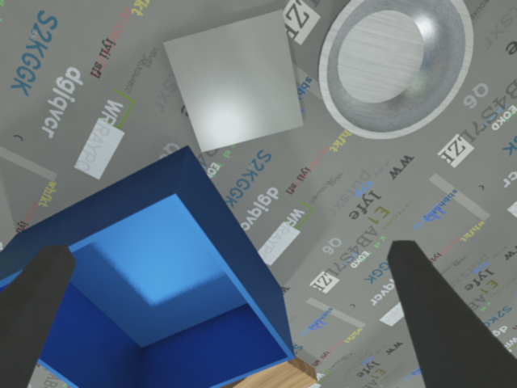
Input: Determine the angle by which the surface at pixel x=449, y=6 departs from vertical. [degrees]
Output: 8°
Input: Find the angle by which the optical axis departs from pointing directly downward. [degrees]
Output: 30°
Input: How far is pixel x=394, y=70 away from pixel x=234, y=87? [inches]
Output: 4.3 inches
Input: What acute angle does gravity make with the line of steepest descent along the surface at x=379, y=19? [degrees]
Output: 90°
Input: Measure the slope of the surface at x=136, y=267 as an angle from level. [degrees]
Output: 0°
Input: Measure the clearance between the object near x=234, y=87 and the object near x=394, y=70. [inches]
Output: 0.7 inches
